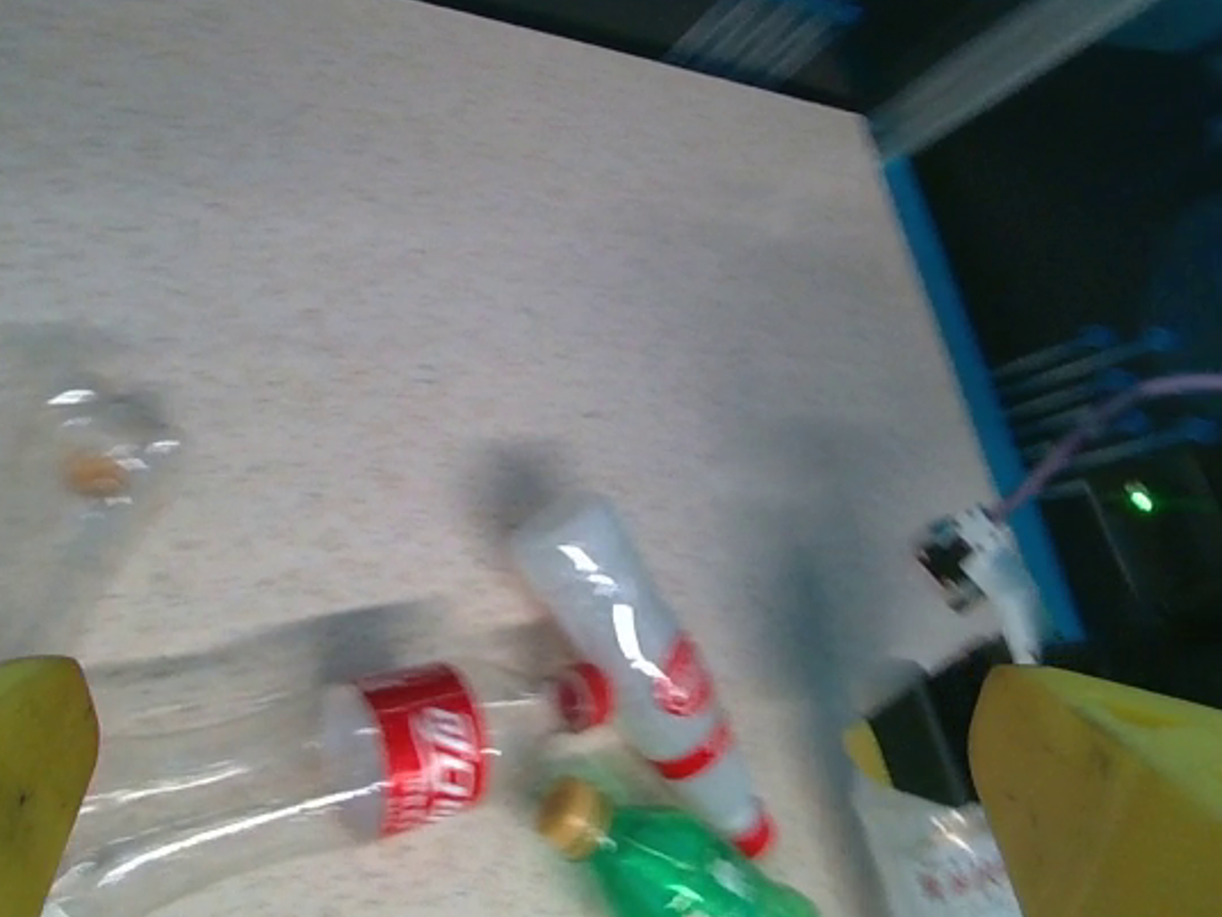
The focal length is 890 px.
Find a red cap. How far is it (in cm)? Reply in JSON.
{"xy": [580, 687], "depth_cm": 40.5}
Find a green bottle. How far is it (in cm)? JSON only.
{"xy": [671, 877], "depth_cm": 38.1}
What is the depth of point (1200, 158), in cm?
65.7
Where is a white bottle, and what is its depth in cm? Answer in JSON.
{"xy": [575, 555], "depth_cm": 40.9}
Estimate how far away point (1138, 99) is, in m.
0.689
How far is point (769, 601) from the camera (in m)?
0.544
